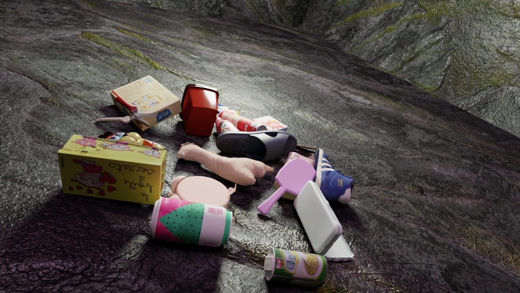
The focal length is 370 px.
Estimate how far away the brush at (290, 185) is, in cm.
104.0
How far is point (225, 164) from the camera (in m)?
1.067
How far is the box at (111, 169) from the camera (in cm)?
86.0
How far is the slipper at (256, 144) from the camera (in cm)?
118.2
